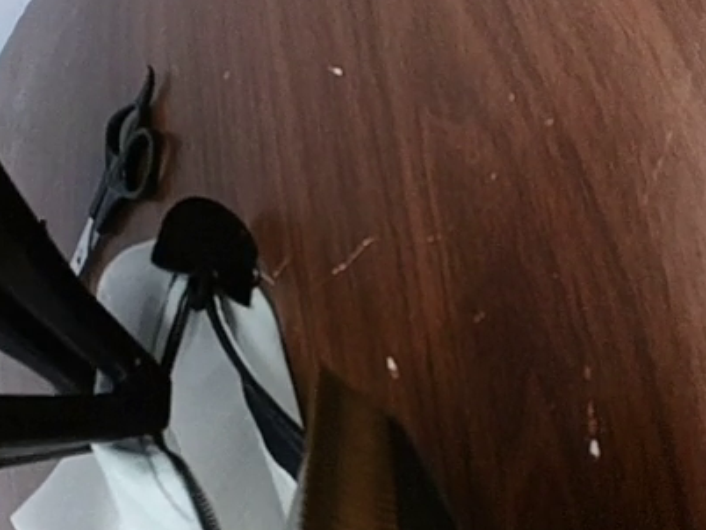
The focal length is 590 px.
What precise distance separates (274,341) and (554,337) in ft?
0.278

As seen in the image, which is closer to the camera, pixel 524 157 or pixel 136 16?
pixel 524 157

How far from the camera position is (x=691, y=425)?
99mm

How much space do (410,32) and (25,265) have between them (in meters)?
0.114

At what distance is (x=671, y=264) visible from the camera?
0.347 feet

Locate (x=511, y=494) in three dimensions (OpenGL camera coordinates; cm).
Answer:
(3.6, -5.1, -12.2)

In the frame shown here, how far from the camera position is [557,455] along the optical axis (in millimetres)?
116

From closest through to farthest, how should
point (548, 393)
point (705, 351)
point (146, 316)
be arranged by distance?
1. point (705, 351)
2. point (548, 393)
3. point (146, 316)

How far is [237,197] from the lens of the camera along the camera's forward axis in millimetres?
197

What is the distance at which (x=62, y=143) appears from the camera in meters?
0.318

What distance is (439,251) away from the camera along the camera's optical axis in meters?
0.142

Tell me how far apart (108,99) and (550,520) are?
276mm

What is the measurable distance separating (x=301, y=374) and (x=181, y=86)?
0.444 feet

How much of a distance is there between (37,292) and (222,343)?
6.5 cm

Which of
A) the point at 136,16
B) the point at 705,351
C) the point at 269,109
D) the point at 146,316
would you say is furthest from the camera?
the point at 136,16

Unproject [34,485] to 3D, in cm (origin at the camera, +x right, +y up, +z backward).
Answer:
(-20.0, -13.3, -31.4)

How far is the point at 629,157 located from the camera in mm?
113

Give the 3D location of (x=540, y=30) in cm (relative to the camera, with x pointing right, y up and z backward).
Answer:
(4.4, 5.7, -12.9)

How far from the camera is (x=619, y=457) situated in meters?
0.107

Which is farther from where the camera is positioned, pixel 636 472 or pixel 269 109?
pixel 269 109

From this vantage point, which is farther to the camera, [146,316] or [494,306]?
[146,316]

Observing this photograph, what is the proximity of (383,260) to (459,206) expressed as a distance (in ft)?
0.083

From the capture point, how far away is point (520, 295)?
127 millimetres
